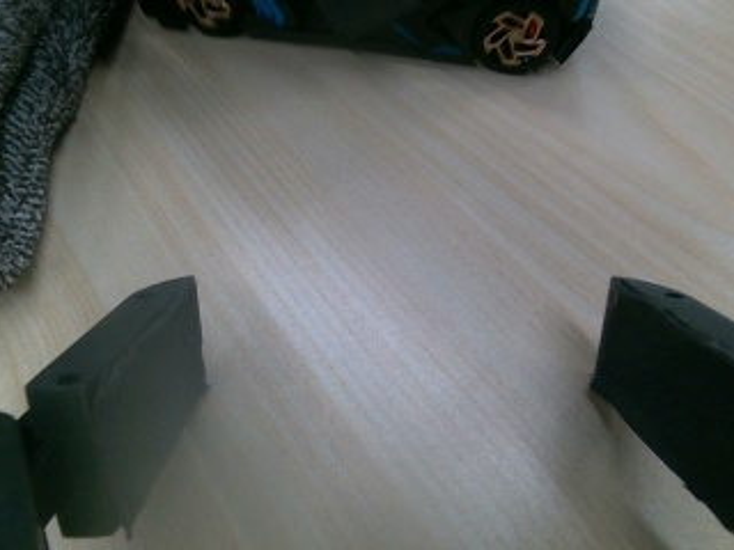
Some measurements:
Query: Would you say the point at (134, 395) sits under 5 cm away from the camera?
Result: no
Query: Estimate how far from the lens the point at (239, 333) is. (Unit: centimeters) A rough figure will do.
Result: The depth is 11 cm.
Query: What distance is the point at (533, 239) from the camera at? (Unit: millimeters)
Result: Depth: 119 mm.
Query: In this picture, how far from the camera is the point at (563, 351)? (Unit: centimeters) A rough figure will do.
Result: Its depth is about 11 cm.
